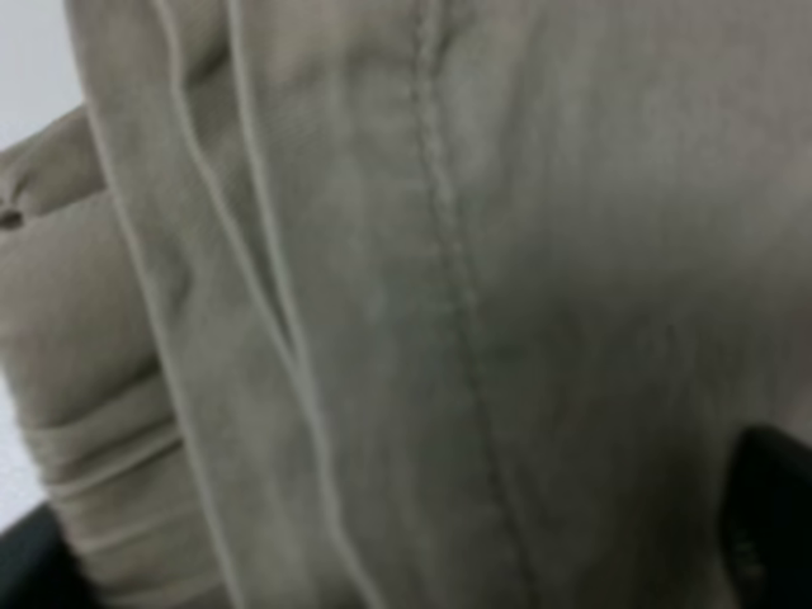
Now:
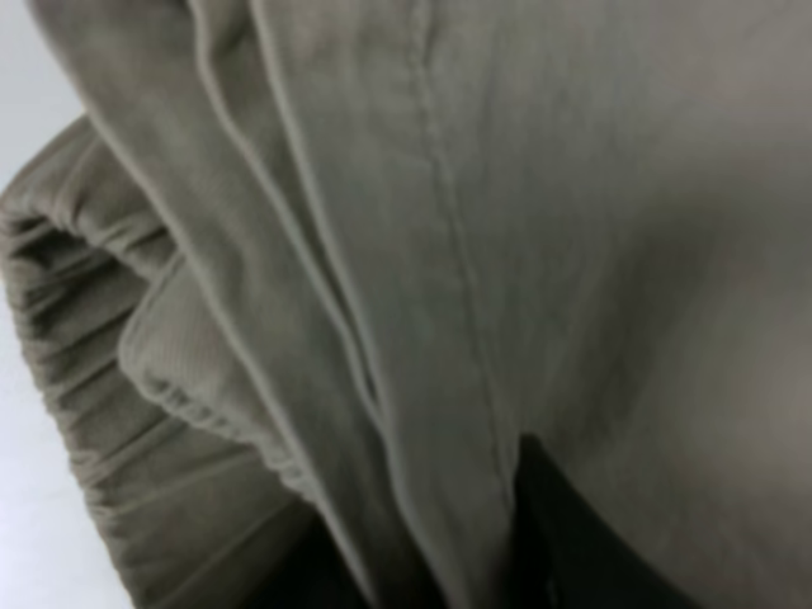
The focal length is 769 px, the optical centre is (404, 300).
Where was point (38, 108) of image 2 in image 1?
out of view
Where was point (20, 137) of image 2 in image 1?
out of view
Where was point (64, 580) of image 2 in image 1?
out of view
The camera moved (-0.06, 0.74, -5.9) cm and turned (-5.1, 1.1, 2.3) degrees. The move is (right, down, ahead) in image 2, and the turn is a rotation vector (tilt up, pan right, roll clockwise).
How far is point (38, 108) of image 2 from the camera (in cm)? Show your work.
In image 1: out of view, so can't triangulate
Depth by eye ≈ 17.5 cm
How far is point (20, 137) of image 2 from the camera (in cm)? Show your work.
In image 1: out of view, so can't triangulate
Depth by eye ≈ 17.4 cm
